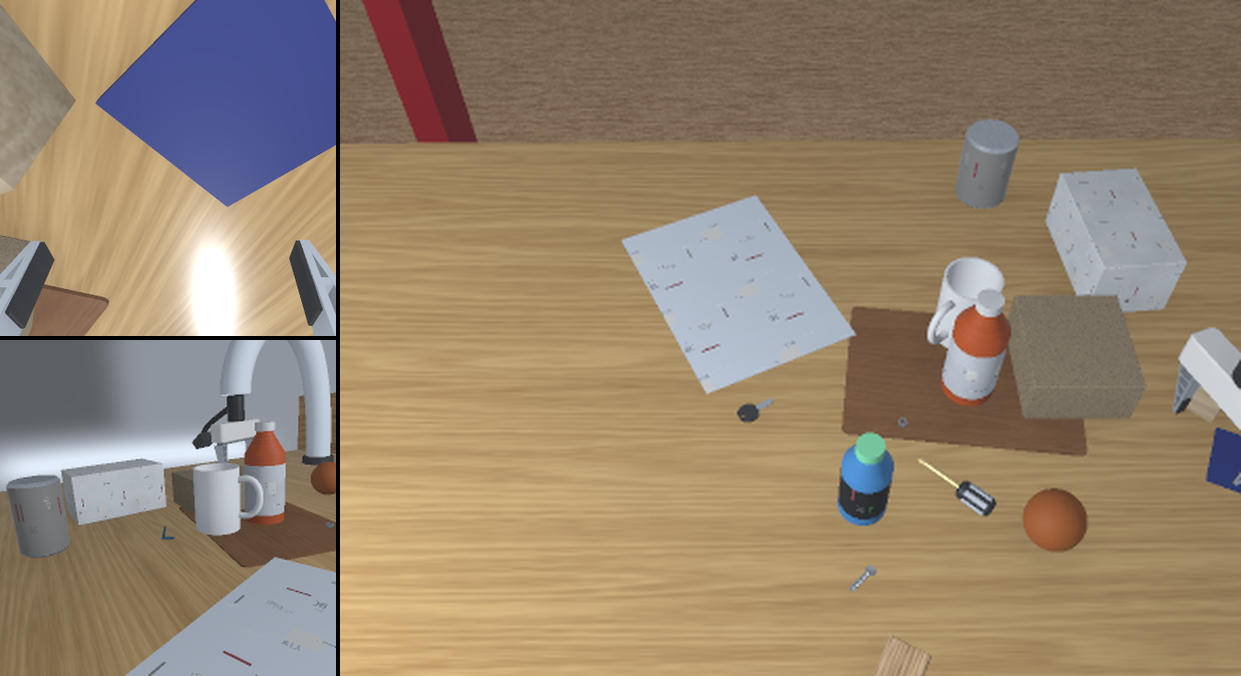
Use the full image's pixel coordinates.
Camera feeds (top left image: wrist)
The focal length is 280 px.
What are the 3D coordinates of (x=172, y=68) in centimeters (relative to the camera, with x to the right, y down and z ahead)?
(0.2, -3.4, 9.4)

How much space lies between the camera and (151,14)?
0.284ft

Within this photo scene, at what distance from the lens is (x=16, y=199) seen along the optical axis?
15.0 cm

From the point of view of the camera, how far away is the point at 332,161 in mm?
119

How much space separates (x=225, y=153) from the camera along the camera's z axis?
0.117 m

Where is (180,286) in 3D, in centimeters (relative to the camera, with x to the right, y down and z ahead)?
(1.0, 8.4, 20.3)

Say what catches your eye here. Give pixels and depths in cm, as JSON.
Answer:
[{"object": "tile", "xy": [247, 76], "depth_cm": 9.3}]

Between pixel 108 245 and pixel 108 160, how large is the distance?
6.8cm

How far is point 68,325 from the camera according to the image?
250 mm

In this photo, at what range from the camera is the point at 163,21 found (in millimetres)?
88

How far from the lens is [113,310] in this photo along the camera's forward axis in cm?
23.5

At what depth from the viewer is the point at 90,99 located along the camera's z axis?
0.109 meters
